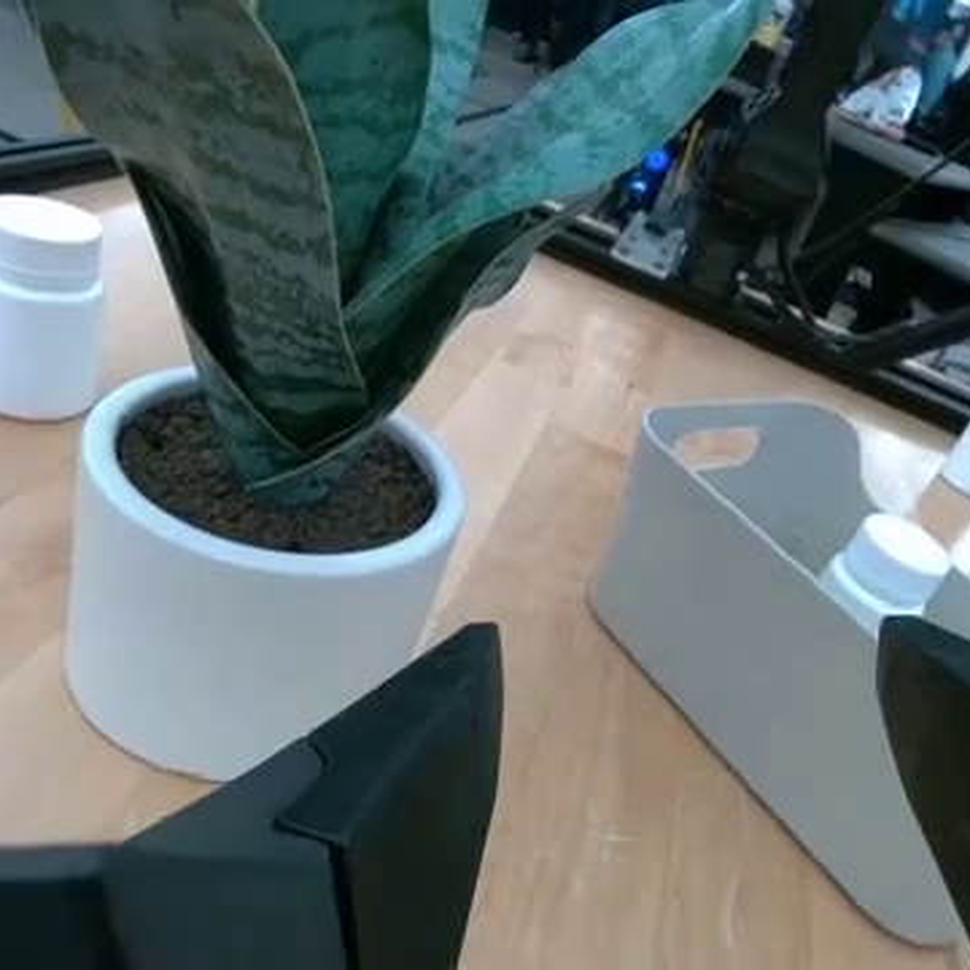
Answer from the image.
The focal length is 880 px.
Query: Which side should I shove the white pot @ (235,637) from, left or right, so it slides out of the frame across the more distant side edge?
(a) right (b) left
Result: (b)
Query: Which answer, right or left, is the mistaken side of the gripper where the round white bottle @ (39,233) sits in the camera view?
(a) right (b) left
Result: (a)
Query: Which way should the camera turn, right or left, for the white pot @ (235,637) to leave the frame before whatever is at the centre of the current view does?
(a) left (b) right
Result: (b)
